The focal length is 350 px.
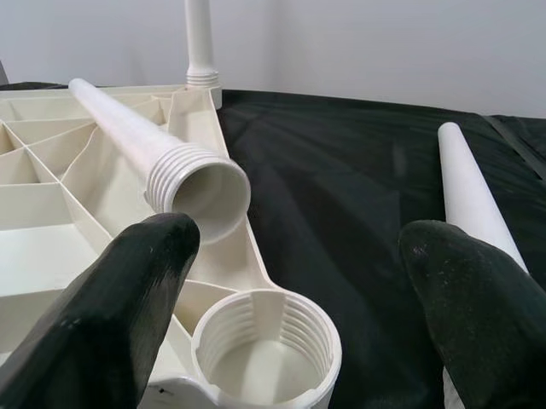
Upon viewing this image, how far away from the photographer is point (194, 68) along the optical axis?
0.502 meters

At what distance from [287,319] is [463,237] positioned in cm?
9.9

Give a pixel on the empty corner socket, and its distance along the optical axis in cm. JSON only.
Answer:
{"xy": [266, 345], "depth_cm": 16.6}

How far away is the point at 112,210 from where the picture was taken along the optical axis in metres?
0.285

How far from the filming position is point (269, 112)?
541mm

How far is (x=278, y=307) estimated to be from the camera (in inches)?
6.23

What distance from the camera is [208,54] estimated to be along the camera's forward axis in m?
0.497

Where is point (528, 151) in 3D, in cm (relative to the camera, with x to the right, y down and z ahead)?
(32.5, -6.1, 43.5)

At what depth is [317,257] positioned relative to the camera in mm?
251

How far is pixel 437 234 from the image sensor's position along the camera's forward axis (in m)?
0.084

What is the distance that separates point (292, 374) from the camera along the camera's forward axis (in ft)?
0.505

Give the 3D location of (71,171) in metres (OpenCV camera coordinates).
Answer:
(-0.161, -0.022, 0.277)

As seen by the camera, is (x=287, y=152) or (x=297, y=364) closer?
(x=297, y=364)

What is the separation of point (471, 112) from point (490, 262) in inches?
25.17

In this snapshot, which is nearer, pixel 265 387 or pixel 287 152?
pixel 265 387

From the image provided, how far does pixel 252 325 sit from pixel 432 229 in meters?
0.105

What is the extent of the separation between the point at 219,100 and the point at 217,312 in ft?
1.468

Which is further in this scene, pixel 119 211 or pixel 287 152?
pixel 287 152
